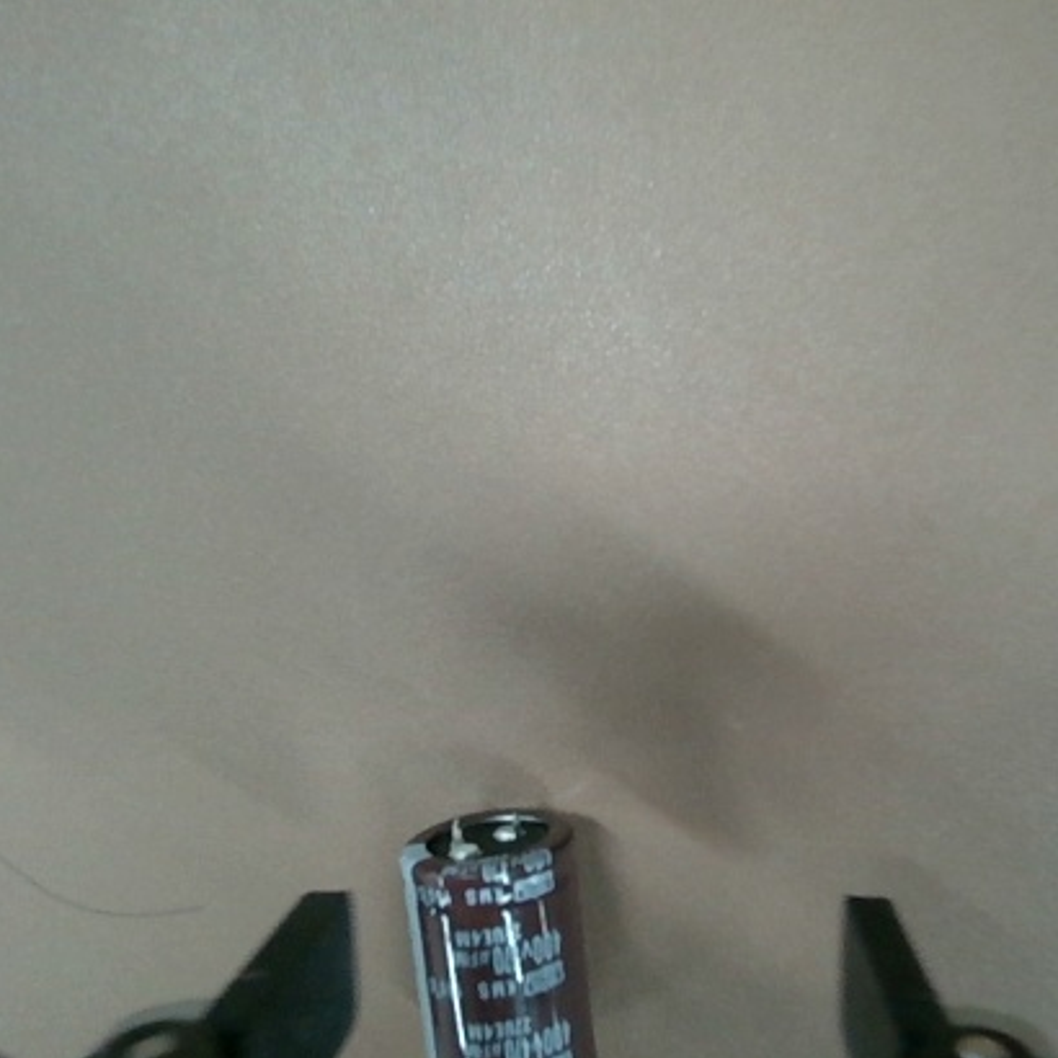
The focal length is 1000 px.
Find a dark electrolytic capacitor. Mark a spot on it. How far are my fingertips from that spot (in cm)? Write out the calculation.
Where the fingertips would meet: at (595, 964), depth ≈ 16.4 cm
Dark electrolytic capacitor: at (491, 886), depth ≈ 16.2 cm
Forward = object depth − fingertip depth = 16.2 − 16.4 = -0.2 cm
Right of the fingertips ≈ -1.7 cm
Down from the fingertips ≈ -1.3 cm
Distance = √(forward² + right² + down²) = √((-0.2)² + (-1.7)² + (-1.3)²) = 2.1 cm
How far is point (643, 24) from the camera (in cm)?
16.8
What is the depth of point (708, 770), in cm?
18.4
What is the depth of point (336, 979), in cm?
15.0
